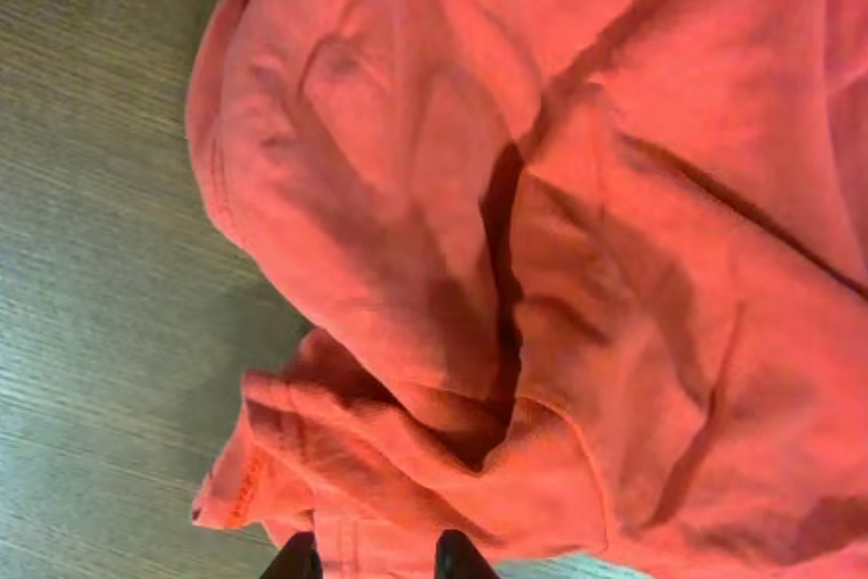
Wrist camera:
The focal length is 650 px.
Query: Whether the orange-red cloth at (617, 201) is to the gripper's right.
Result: yes
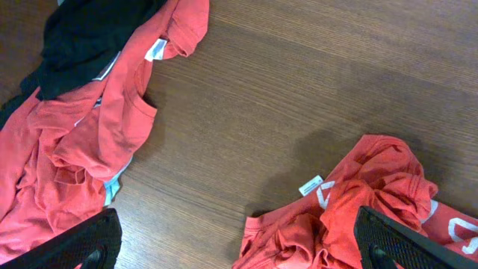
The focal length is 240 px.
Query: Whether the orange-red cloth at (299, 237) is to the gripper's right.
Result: yes
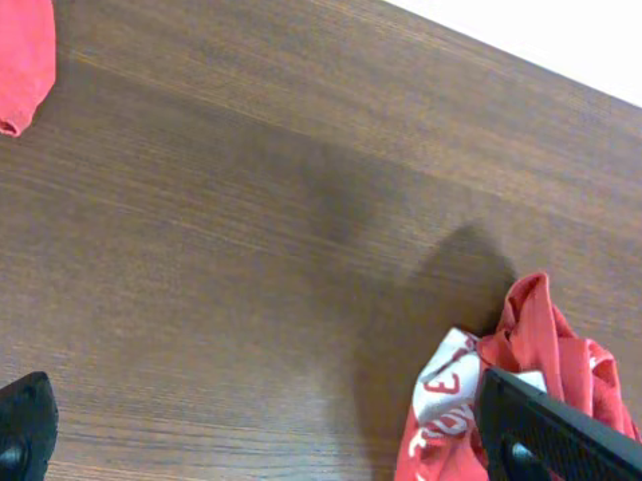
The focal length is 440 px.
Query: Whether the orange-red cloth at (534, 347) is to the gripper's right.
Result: yes
